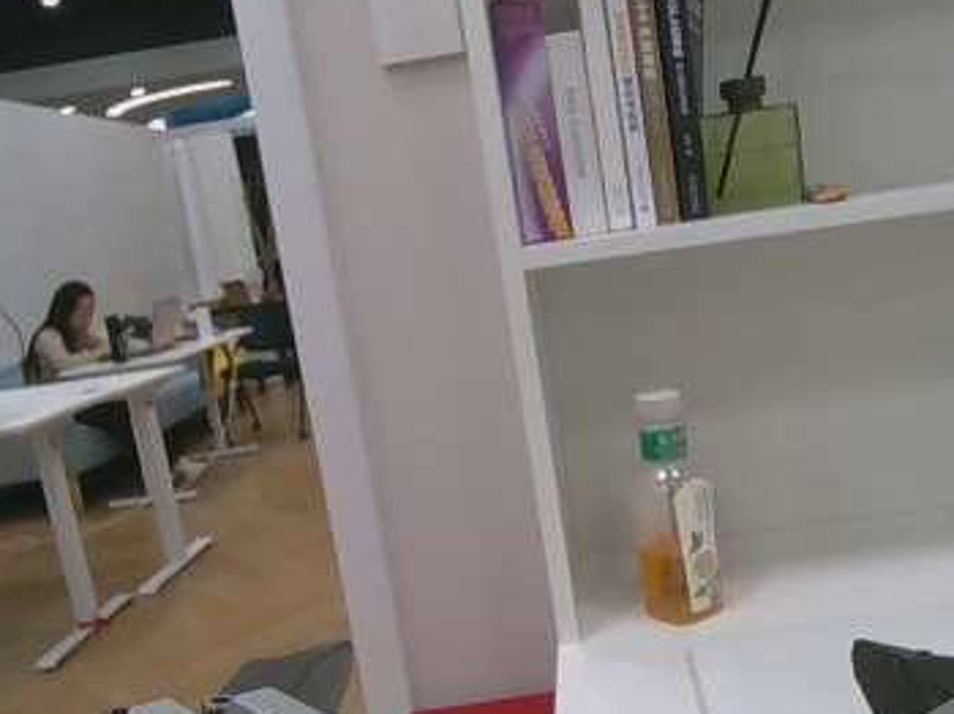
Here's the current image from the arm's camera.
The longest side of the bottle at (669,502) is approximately 20.8 cm.
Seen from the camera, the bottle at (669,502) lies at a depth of 92.6 cm.
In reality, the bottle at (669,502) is 7.1 cm wide.
